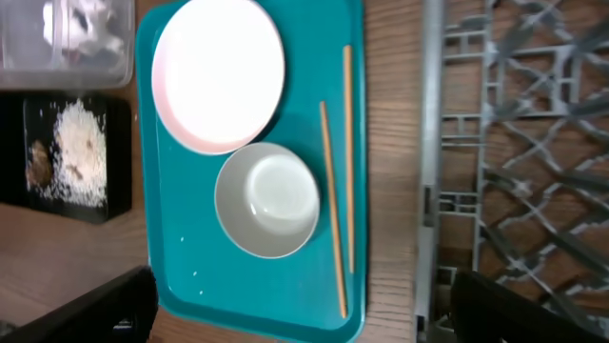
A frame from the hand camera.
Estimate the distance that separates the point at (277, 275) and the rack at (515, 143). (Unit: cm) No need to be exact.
29 cm

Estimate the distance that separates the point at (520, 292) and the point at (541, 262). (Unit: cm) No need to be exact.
3 cm

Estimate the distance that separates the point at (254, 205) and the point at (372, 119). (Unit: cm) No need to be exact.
17 cm

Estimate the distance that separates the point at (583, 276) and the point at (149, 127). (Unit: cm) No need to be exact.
50 cm

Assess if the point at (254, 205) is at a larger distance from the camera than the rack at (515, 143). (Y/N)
Y

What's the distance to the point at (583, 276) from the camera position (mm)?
262 mm

